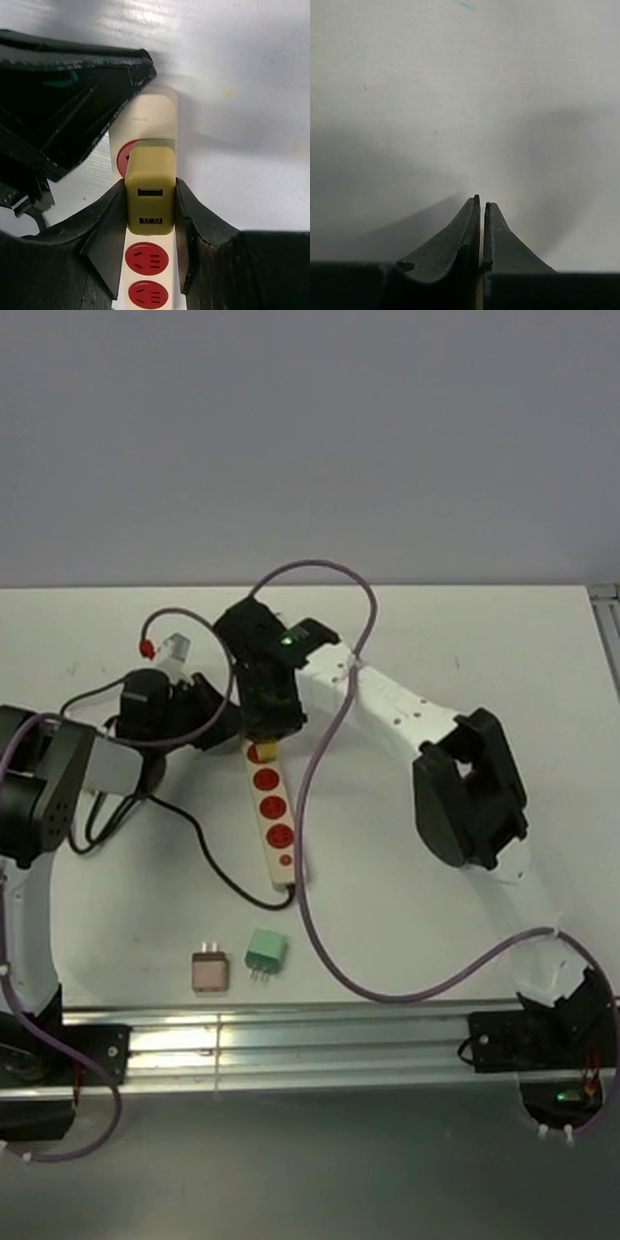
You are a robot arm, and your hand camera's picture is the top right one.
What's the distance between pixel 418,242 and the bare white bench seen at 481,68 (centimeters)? Roughly 10.4 centimeters.
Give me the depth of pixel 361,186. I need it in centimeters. It's 13.4 centimeters away.
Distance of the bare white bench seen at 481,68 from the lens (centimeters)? The bare white bench seen at 481,68 sits about 19.1 centimeters away.
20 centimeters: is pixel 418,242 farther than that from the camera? nope
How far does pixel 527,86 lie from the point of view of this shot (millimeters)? 222 millimeters, roughly.
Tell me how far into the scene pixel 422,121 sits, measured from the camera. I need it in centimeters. 15.8 centimeters, roughly.
